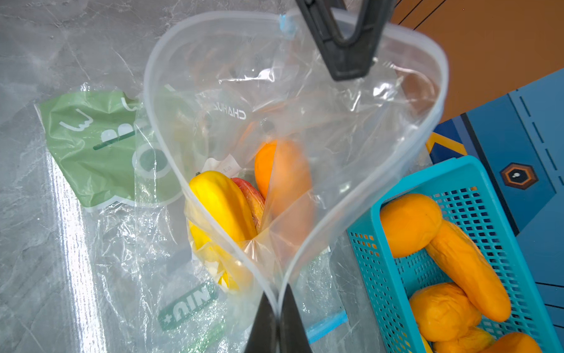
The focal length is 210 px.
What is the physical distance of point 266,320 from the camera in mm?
72

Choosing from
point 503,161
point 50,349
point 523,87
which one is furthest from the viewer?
point 503,161

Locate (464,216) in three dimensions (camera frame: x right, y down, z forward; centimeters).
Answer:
(33.1, 6.7, 38.9)

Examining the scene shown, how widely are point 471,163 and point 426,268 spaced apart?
19.1 cm

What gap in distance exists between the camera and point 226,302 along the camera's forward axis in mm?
273

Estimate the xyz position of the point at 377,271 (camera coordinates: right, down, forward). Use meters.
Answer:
(0.131, 0.121, 0.293)

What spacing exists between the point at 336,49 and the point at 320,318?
0.34 metres

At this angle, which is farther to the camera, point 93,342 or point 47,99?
point 47,99

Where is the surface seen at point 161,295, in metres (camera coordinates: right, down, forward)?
(-0.145, 0.133, 0.251)

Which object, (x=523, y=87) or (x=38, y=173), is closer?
(x=38, y=173)

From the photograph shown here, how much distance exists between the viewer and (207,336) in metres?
0.26

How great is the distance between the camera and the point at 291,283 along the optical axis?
1.009 ft

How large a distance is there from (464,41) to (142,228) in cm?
61.7

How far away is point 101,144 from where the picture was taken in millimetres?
226

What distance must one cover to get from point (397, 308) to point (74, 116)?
0.40m

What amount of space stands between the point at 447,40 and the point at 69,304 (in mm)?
706

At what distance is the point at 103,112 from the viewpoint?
0.22m

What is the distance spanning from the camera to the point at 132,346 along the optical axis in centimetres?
23.2

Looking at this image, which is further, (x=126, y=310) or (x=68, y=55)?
(x=68, y=55)

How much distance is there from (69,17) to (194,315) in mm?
407

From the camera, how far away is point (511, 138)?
383 millimetres

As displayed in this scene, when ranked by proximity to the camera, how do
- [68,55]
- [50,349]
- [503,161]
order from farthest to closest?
[503,161] > [68,55] > [50,349]

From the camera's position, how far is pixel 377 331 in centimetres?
34.2
